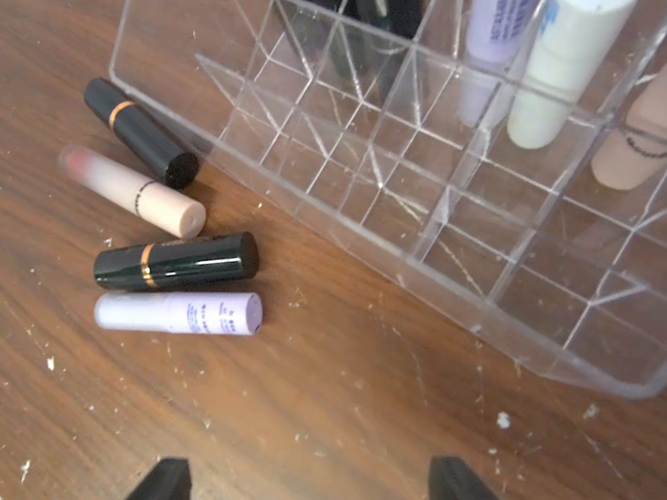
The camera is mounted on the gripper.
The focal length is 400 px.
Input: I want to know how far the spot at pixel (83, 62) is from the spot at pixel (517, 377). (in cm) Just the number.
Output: 30.4
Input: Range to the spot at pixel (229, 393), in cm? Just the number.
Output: 17.7
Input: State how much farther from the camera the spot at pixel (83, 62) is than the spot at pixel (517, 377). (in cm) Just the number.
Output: 9.6
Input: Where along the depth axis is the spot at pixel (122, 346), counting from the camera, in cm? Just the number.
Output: 19.3
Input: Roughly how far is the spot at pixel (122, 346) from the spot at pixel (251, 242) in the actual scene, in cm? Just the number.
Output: 8.7
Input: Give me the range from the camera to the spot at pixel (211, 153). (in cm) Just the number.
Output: 19.3
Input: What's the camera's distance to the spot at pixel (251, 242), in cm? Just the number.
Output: 18.2
